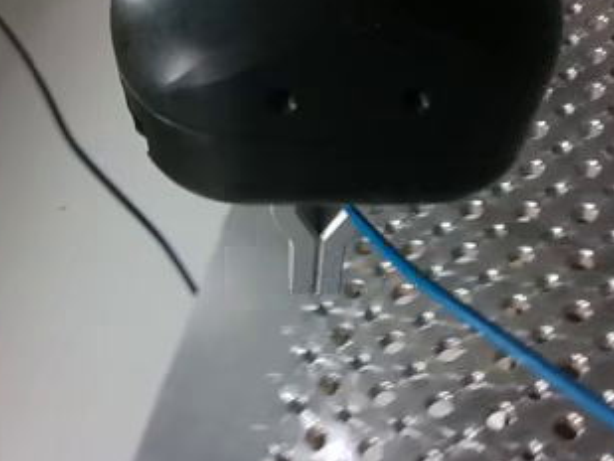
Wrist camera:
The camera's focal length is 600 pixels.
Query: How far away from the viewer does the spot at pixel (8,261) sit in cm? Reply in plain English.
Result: In this image, the depth of the spot at pixel (8,261) is roughly 126.5 centimeters.
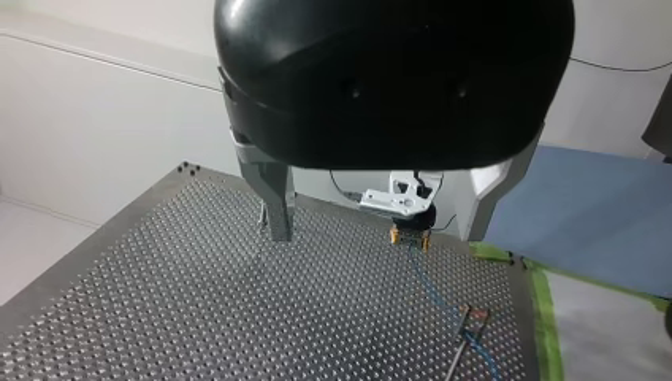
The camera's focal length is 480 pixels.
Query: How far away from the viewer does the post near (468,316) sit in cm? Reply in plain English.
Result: In this image, the depth of the post near (468,316) is roughly 84.3 centimeters.
